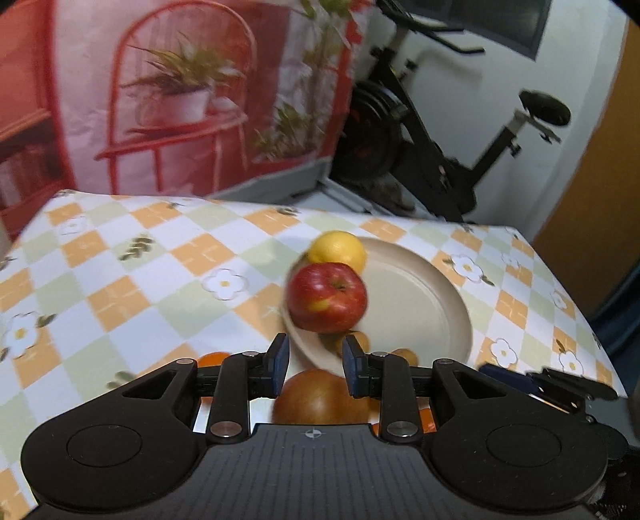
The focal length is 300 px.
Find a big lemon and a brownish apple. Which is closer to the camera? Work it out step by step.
Big lemon: at (334, 246), depth ~ 28.5 cm
Brownish apple: at (325, 297), depth ~ 23.2 cm
Comparison: 23.2 < 28.5
Answer: brownish apple
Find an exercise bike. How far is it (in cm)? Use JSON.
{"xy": [372, 149], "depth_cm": 124.6}
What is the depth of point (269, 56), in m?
0.711
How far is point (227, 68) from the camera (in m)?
0.645
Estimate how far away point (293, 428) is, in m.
0.062
